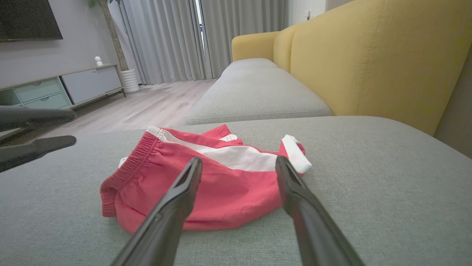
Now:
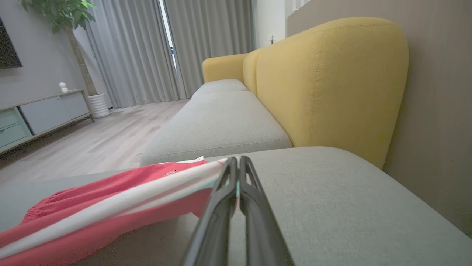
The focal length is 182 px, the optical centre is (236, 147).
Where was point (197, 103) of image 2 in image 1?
[232, 77]
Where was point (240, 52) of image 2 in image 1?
[270, 30]
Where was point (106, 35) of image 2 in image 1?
[138, 11]
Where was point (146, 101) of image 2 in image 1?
[173, 79]
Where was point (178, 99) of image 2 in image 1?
[204, 78]
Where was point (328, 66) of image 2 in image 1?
[387, 32]
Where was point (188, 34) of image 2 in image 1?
[218, 11]
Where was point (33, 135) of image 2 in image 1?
[73, 104]
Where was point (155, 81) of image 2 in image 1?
[183, 59]
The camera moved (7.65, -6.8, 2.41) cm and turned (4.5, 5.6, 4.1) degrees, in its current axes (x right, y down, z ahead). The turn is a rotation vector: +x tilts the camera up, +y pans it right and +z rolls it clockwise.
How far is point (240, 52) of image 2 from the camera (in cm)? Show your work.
Match in image 1: (270, 30)
Lens distortion: small
With the camera's turn undone = (270, 30) rotated by (-4.5, -5.6, -4.1) degrees = (243, 49)
Disparity in x = 243 - 240 = 3 px, too small to triangulate
Depth ≈ 339.9 cm
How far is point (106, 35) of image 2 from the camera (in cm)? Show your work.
Match in image 1: (138, 11)
Lens distortion: small
With the camera's turn undone = (138, 11) rotated by (-4.5, -5.6, -4.1) degrees = (111, 33)
Disparity in x = 111 - 106 = 5 px, too small to triangulate
Depth ≈ 318.6 cm
